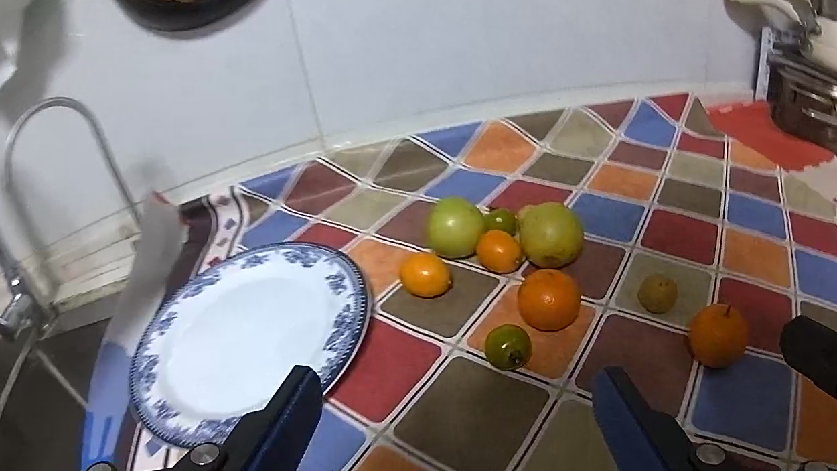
Query: Viewed upside down, would the big orange located at (x=548, y=297) look lower in the photo than the green fruit located at (x=455, y=222)?
Result: no
Query: Would the horizontal pixel coordinate of the centre be smaller than that of the plate located at (x=269, y=309)?
Result: no
